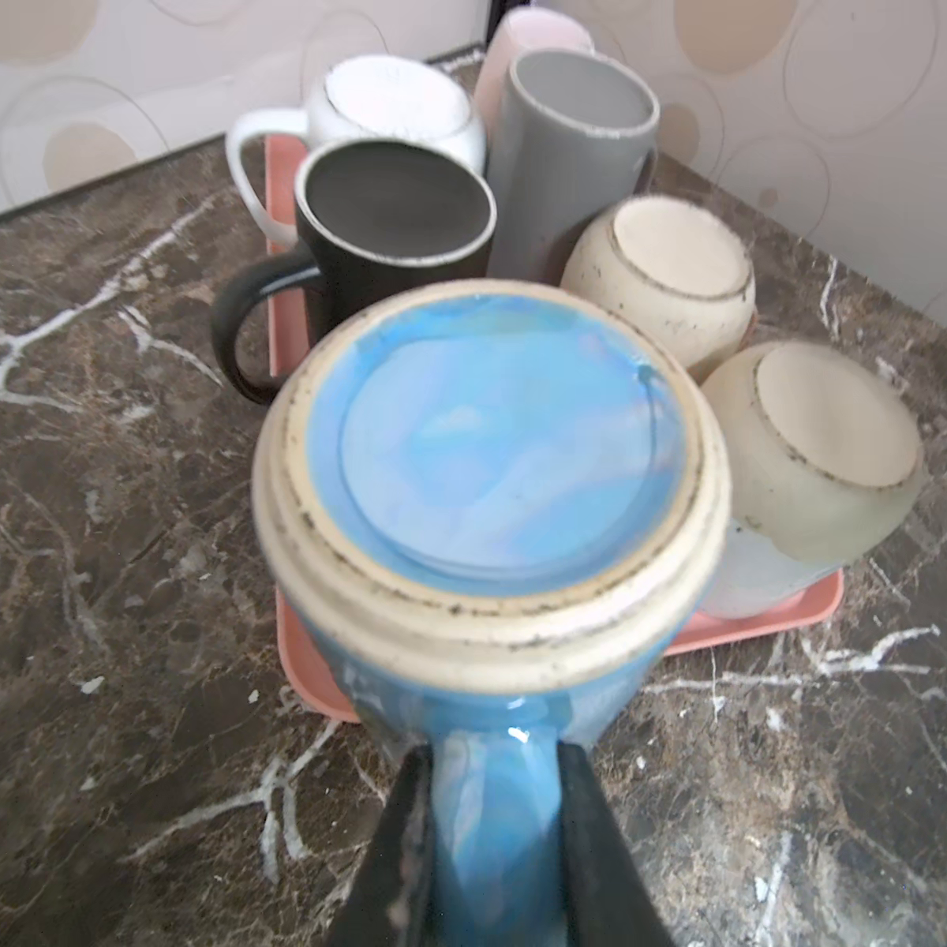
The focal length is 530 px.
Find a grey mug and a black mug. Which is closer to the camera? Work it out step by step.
Grey mug: pixel (570, 149), depth ≈ 24.0 cm
Black mug: pixel (391, 208), depth ≈ 20.8 cm
Compare the depths: 20.8 < 24.0
Closer to the camera: black mug
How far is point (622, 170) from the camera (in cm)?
24.9
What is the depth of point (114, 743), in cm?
18.7
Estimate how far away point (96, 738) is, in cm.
18.7
